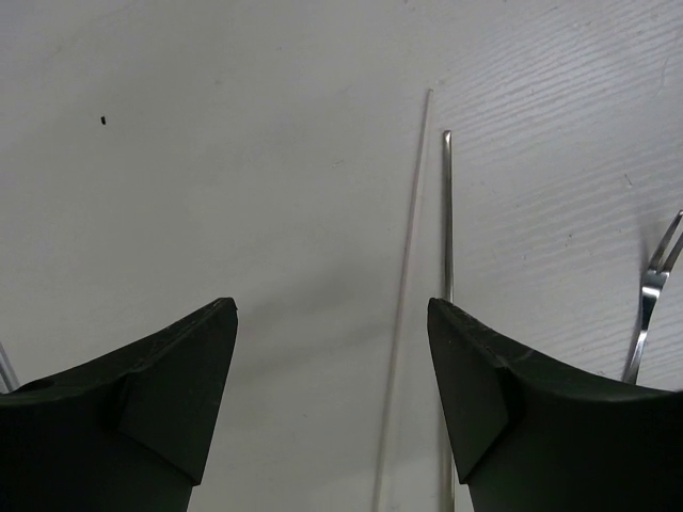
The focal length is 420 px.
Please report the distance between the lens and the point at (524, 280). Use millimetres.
199 millimetres
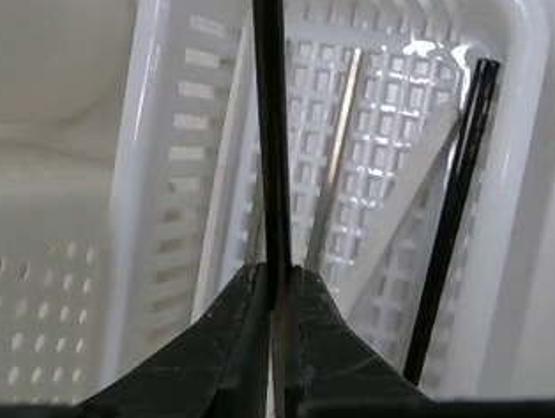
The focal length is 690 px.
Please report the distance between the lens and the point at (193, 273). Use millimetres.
226 millimetres
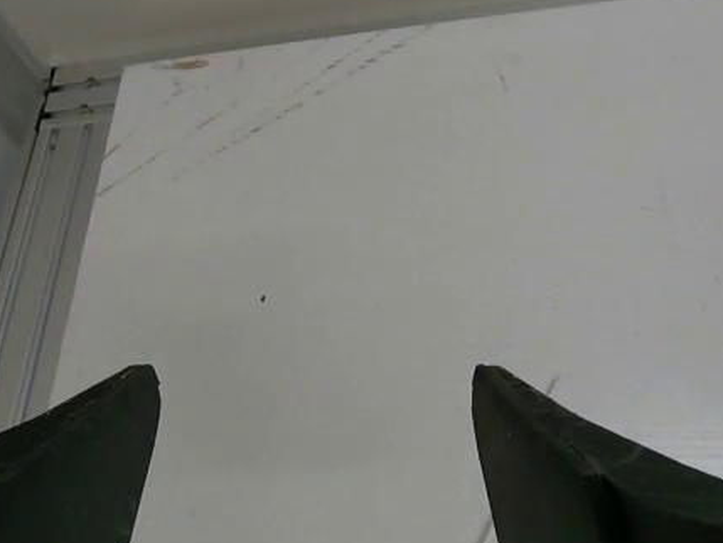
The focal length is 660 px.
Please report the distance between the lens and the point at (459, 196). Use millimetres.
422 millimetres
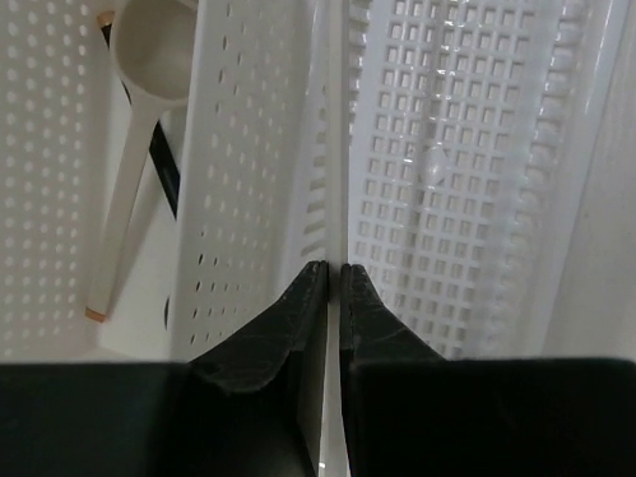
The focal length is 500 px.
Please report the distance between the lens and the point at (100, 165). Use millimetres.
260 millimetres
